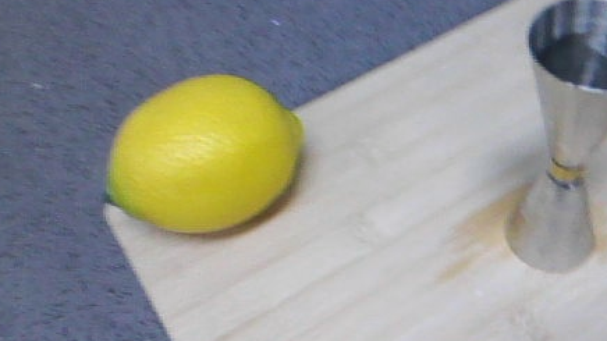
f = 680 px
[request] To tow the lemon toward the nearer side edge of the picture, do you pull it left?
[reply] yes
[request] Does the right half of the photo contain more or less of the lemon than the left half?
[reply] less
